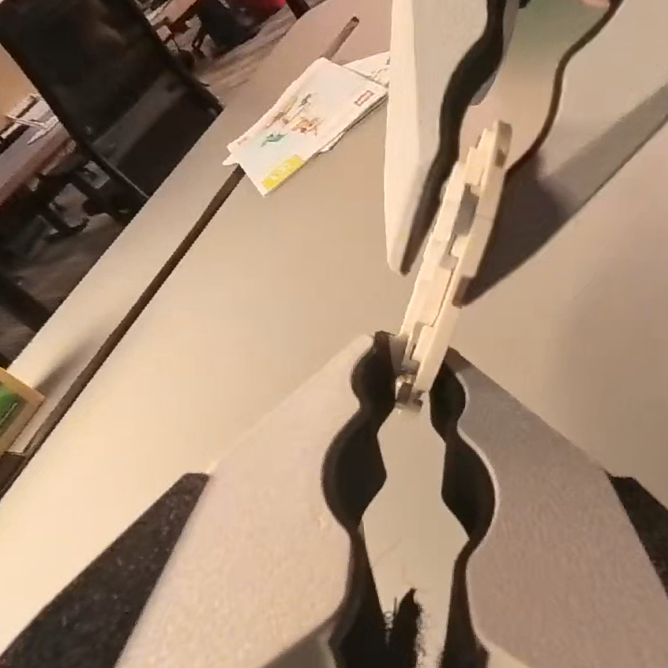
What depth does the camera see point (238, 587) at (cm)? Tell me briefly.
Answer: In this image, the depth of point (238, 587) is roughly 7.5 centimetres.
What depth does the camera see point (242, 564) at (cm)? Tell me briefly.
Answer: In this image, the depth of point (242, 564) is roughly 7.9 centimetres.
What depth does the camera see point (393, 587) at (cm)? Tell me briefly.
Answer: In this image, the depth of point (393, 587) is roughly 19.8 centimetres.
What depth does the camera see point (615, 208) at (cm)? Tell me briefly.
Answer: In this image, the depth of point (615, 208) is roughly 26.5 centimetres.
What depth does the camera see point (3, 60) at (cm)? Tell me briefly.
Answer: In this image, the depth of point (3, 60) is roughly 258.9 centimetres.
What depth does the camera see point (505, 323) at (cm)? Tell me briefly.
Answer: In this image, the depth of point (505, 323) is roughly 25.7 centimetres.
